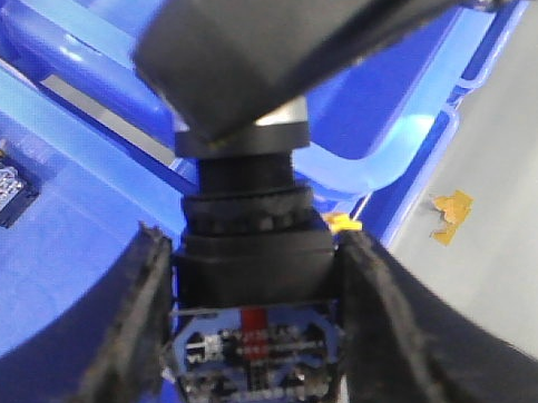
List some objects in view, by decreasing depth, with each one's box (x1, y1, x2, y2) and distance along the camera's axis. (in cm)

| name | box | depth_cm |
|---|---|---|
| yellow plastic piece | [432, 190, 473, 246] | 137.2 |
| yellow plastic piece | [323, 213, 363, 235] | 14.2 |

